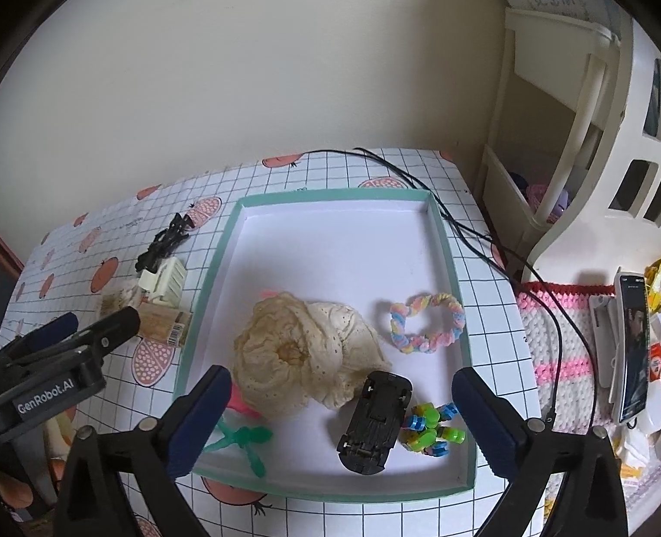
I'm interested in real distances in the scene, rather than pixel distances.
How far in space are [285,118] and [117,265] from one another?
36.2cm

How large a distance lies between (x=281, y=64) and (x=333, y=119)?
0.132 meters

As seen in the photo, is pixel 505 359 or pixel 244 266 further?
pixel 244 266

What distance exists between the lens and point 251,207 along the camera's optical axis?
31.3 cm

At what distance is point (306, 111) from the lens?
1.271 feet

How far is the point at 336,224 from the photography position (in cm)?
29.6

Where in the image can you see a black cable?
(478, 251)

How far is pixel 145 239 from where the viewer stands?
0.341 metres

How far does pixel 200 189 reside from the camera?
393 millimetres

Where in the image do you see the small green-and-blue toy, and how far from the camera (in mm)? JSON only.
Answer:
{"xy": [432, 428], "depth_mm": 135}

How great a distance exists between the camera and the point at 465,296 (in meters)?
0.231

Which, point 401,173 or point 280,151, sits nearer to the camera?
point 401,173

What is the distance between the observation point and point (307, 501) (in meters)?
0.141

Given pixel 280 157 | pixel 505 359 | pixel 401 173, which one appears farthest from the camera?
pixel 280 157

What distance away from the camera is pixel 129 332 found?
121mm

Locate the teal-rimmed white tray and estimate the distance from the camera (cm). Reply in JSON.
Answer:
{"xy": [441, 231], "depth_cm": 24.9}

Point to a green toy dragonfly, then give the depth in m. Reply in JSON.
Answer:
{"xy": [244, 439], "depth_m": 0.163}

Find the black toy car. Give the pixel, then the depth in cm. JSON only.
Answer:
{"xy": [376, 422], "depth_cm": 15.2}

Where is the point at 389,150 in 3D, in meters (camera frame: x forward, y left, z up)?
(0.390, -0.093, 0.190)

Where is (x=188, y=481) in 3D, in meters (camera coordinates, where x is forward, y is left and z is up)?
(0.150, 0.126, -0.179)

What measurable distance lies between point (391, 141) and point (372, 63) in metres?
0.149

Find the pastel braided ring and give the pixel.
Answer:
(426, 322)

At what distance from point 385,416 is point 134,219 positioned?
49.3cm
